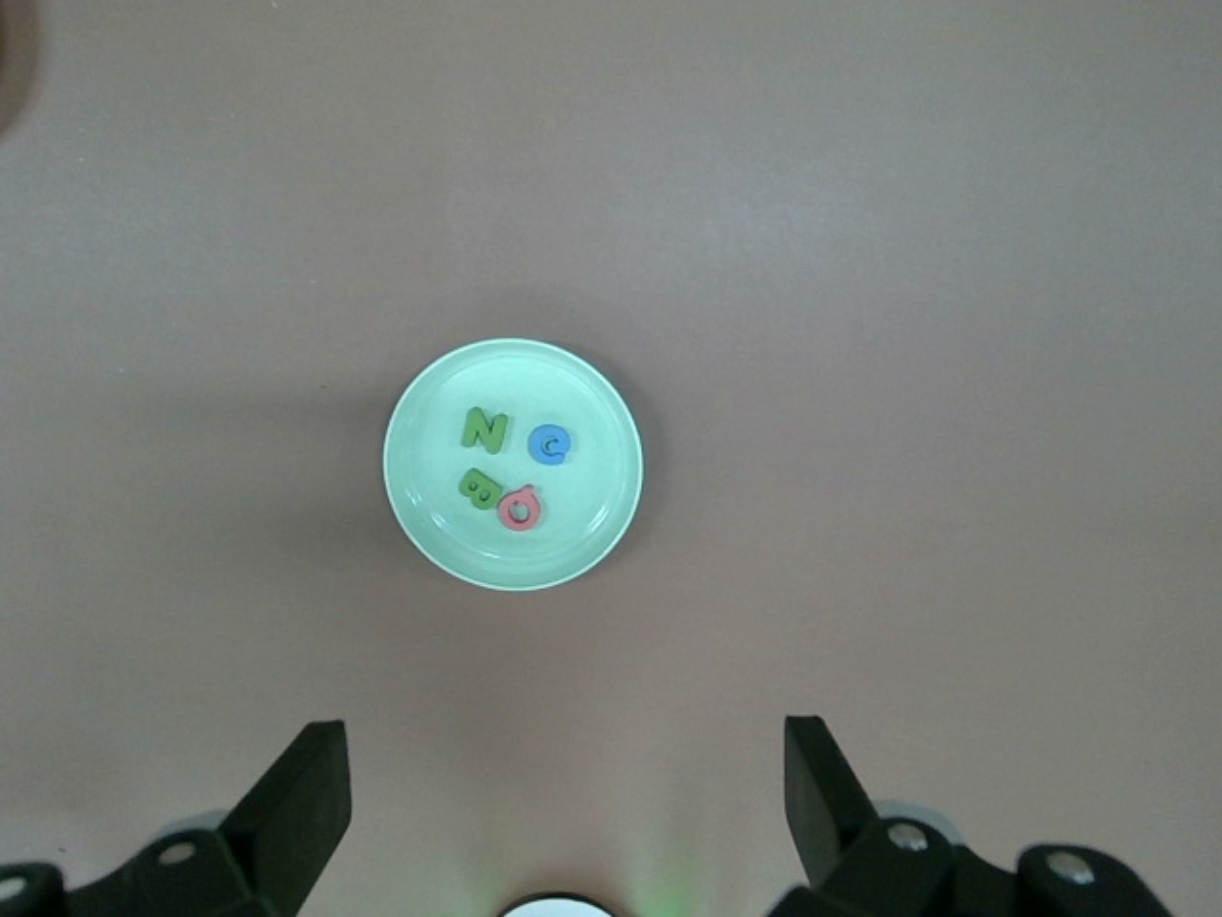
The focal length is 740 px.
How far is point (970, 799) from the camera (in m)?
0.650
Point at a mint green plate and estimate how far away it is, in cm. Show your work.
Location: (531, 383)
Endpoints: (384, 464), (642, 464)
Apparent size = 642 - 384 = 258 px
Real size ≈ 19.7 cm
Distance from the camera = focal length × real size / apparent size = 740 × 19.7 / 258 = 56.5 cm
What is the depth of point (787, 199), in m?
0.543
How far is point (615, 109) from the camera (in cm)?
53.1
